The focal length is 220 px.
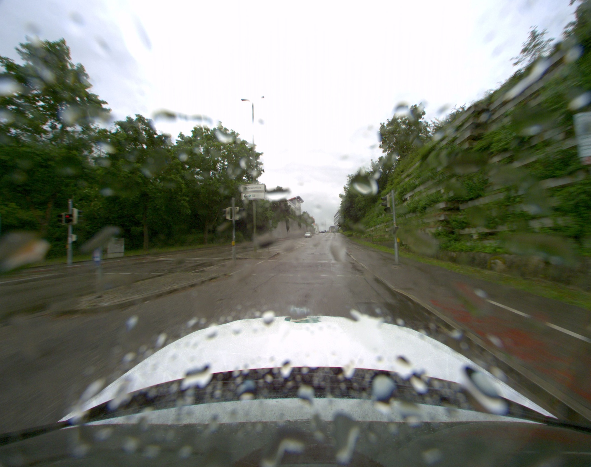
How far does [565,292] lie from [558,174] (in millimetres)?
3603

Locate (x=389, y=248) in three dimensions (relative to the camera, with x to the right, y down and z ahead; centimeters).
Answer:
(663, 121, 1642)

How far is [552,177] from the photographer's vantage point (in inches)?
254

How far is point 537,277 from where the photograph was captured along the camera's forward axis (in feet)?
18.5

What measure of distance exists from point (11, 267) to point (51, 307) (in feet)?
43.4

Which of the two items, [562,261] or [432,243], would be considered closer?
[562,261]

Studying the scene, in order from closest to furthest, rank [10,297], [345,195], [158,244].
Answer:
1. [10,297]
2. [158,244]
3. [345,195]

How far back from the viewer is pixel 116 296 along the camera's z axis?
16.0ft

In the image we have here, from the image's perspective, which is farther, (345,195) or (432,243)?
(345,195)

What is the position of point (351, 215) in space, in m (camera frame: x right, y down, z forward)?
(9.94, -3.11, 42.35)

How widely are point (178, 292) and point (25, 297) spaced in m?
3.78

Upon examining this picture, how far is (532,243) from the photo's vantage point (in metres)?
6.33

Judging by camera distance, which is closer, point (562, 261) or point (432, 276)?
point (562, 261)

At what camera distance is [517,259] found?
21.0ft

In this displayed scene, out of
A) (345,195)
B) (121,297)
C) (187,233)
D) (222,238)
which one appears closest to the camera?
(121,297)

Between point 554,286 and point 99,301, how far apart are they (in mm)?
9875

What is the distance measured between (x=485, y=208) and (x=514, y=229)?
1.44m

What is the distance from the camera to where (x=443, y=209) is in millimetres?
11124

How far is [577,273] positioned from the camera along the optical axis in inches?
191

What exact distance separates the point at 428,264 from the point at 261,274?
271 inches

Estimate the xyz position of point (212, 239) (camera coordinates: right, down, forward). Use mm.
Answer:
(-12153, 1072, 30897)

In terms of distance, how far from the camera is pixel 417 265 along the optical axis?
9.14 meters

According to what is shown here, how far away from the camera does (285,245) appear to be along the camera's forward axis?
2827cm
